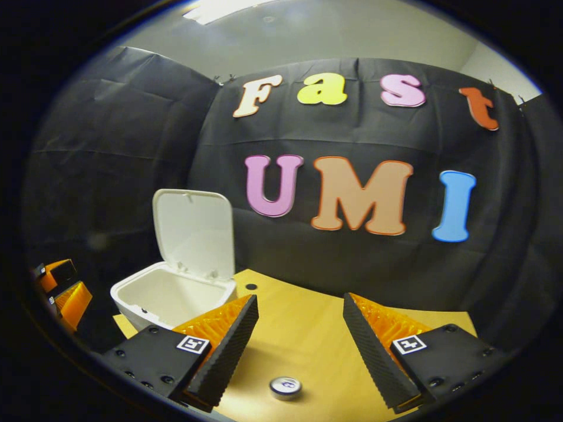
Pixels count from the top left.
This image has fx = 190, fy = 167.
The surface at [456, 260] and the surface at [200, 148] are 1402 mm apart.
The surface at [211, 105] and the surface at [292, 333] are 1395 mm apart.
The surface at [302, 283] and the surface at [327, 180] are 513 mm apart.
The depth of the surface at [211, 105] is 1016 mm.
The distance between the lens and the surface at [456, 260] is 478 mm.
